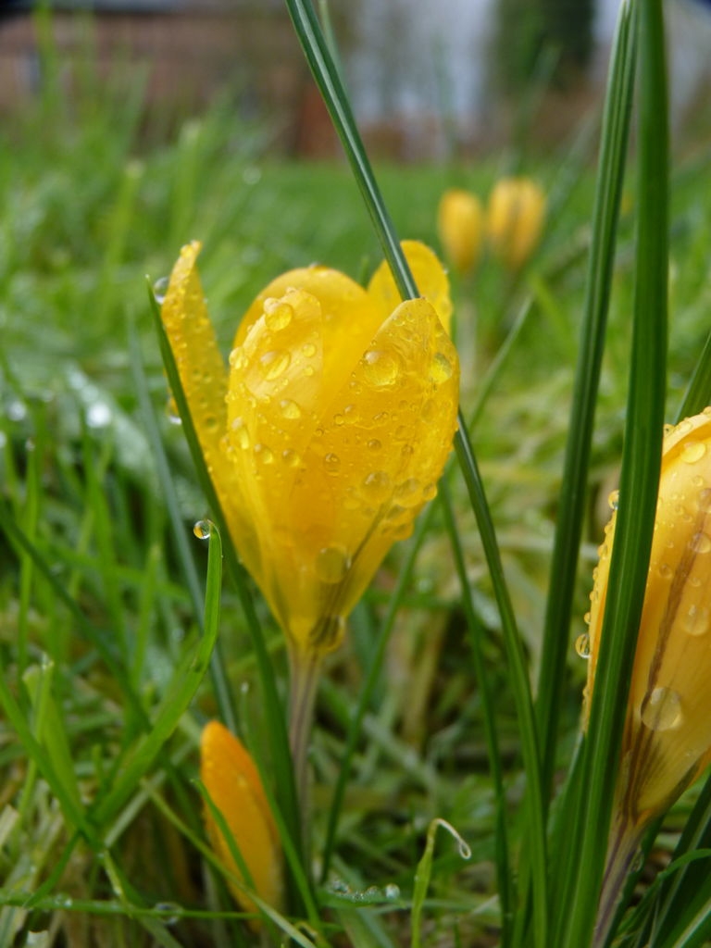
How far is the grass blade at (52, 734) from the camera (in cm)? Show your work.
Edge pixels: (44, 655), (76, 812)
True span ≈ 2.3 cm
Apparent span = √((76 − 44)² + (812 − 655)²) = 160 px
Focal length ≈ 1010 px
Depth = focal length × true span / apparent span = 1010 × 2.3 / 160 = 14.5 cm
